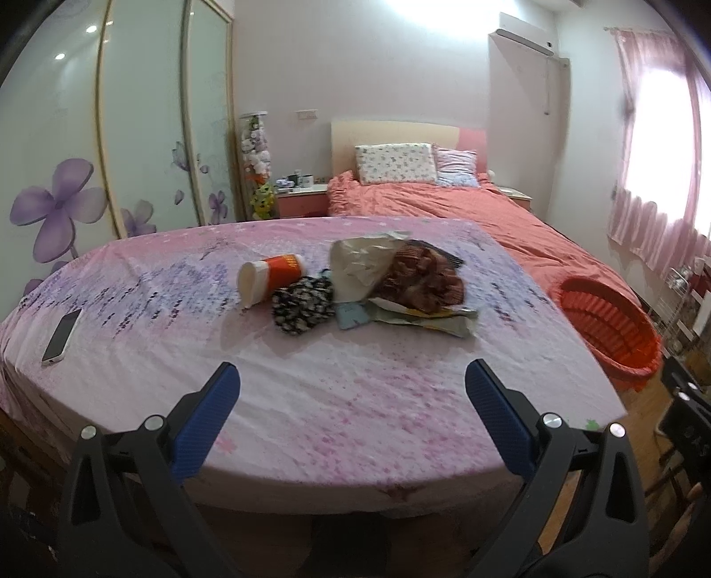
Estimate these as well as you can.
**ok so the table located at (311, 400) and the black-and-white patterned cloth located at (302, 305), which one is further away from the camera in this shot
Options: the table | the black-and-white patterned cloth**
the black-and-white patterned cloth

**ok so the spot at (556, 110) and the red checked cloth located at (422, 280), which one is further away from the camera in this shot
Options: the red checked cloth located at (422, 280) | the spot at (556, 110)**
the spot at (556, 110)

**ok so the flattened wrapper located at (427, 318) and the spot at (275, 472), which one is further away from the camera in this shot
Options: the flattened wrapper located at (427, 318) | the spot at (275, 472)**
the flattened wrapper located at (427, 318)

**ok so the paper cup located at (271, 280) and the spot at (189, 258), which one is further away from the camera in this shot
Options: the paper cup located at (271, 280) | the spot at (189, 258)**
the spot at (189, 258)

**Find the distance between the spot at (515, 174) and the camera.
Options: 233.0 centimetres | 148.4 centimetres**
233.0 centimetres

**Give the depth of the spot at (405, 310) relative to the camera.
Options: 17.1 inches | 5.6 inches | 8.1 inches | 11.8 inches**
11.8 inches

